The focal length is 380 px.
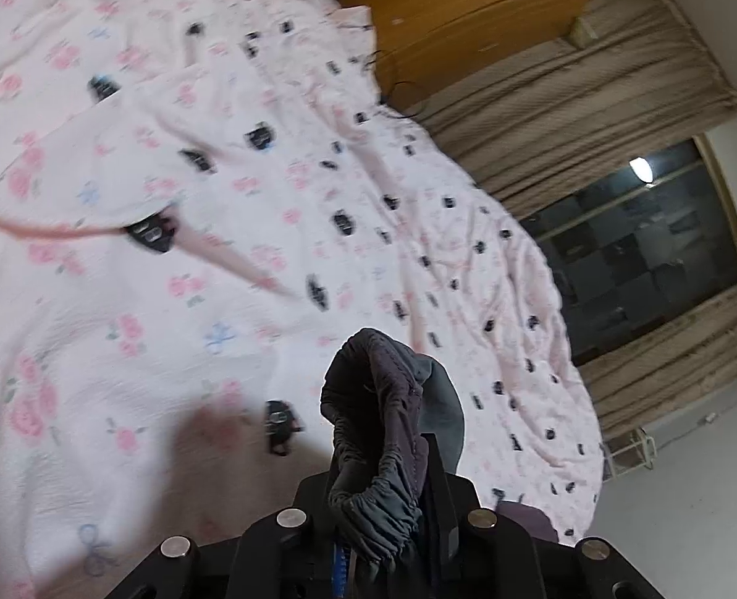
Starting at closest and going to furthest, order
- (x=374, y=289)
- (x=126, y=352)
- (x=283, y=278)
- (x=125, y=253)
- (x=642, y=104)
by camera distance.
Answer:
(x=126, y=352), (x=125, y=253), (x=283, y=278), (x=374, y=289), (x=642, y=104)

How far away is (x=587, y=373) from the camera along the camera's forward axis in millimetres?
1922

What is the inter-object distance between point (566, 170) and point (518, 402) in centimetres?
149.6

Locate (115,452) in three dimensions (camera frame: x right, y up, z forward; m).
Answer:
(-0.081, -0.045, 0.093)

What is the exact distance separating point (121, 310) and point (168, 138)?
0.443 feet

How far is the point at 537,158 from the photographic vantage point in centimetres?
174.0

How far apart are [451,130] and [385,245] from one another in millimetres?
1619

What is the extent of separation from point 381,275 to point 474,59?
1698 mm

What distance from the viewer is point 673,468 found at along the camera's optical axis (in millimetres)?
1461

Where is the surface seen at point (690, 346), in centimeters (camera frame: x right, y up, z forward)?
(189.3, -20.1, 161.5)

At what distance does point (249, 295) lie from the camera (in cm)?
19.9

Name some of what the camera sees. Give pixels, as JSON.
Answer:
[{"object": "wardrobe", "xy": [472, 12]}]

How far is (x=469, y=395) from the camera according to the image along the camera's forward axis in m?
0.512

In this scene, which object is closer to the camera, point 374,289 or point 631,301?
point 374,289

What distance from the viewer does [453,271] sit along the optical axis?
0.736 meters

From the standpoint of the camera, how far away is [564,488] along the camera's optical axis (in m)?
0.725

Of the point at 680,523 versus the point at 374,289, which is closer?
the point at 374,289

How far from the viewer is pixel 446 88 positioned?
181.5 cm
